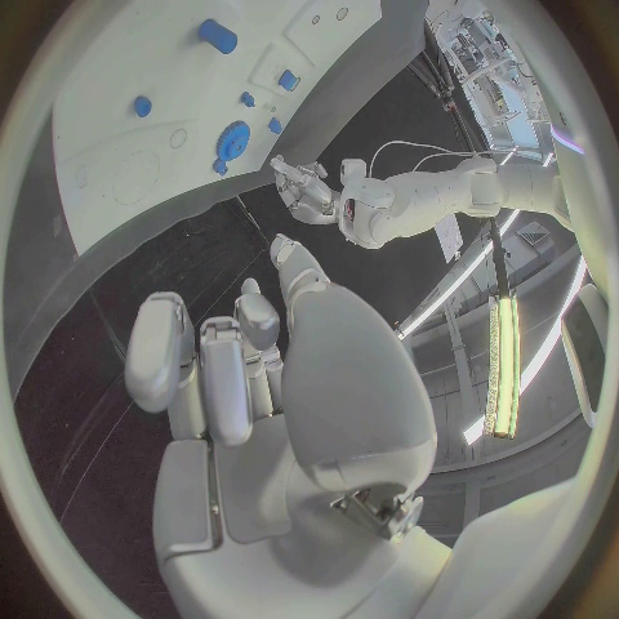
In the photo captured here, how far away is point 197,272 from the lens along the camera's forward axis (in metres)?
0.777

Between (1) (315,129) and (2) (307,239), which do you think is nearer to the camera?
(1) (315,129)

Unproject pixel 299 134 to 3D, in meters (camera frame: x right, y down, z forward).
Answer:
(-0.012, -0.394, 0.399)

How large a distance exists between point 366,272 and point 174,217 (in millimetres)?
1104

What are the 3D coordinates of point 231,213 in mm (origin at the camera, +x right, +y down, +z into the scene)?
(-445, -472, 960)

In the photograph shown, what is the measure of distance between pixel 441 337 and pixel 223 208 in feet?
11.397

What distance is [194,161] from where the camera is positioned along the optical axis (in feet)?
0.655

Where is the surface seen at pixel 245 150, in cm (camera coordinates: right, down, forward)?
(-11.8, -25.8, 28.6)

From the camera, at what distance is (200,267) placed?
0.791 m

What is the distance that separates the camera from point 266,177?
47.9 centimetres

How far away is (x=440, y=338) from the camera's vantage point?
8.399 feet

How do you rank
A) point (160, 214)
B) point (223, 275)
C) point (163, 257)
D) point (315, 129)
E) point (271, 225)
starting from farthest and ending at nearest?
point (271, 225) > point (223, 275) > point (163, 257) > point (315, 129) > point (160, 214)

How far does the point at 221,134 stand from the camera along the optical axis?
20.1cm

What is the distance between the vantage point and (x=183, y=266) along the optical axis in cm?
72.8

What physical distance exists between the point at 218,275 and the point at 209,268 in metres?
0.056

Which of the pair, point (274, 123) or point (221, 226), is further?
point (221, 226)

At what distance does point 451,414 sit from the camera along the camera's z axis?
2.067 m

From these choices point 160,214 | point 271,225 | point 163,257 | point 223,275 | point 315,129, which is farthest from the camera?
point 271,225

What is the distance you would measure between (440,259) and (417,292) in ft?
0.895

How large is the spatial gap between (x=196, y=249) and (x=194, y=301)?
8.59 inches

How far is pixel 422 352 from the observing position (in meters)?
2.827

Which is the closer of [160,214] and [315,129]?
[160,214]

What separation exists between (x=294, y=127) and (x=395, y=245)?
0.954 m
